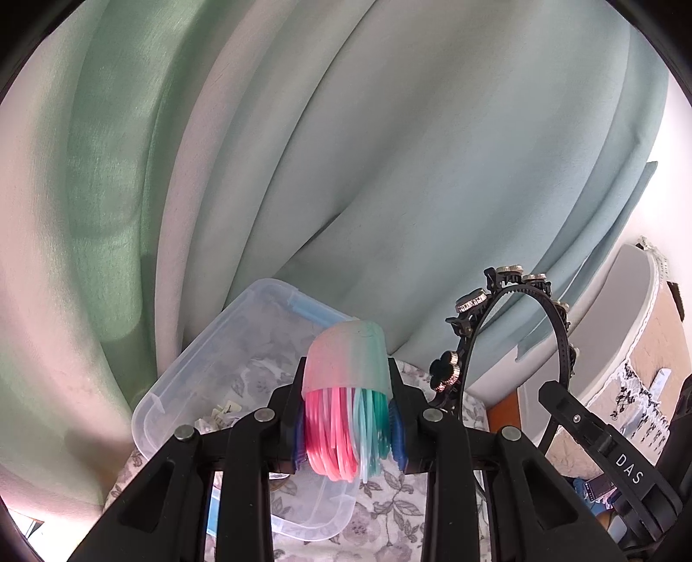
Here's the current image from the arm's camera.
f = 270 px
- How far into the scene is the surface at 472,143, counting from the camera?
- 30.3 cm
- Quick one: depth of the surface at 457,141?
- 30.5 cm
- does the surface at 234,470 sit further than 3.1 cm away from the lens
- yes
